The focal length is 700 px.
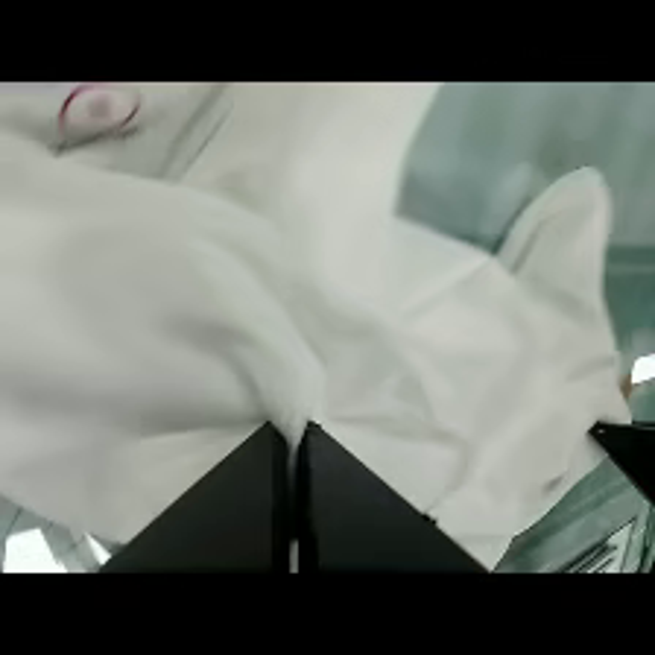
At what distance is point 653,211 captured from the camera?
554 millimetres

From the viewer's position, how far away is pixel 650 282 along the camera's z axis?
591 mm

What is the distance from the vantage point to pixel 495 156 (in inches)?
15.26

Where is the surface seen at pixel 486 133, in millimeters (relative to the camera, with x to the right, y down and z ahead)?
(97, -110, 376)

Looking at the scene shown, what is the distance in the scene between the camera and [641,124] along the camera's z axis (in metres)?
0.50

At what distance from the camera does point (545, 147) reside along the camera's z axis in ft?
1.38

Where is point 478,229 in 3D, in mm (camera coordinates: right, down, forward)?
(97, -62, 395)

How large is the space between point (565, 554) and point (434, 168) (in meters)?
0.46

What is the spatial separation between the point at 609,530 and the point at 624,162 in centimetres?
40.4

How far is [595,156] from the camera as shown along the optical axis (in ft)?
1.53

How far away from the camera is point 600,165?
475 millimetres

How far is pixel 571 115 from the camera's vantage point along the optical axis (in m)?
0.43

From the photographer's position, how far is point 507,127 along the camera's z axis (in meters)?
0.39

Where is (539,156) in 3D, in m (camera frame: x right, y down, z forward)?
(0.140, -0.109, 0.419)
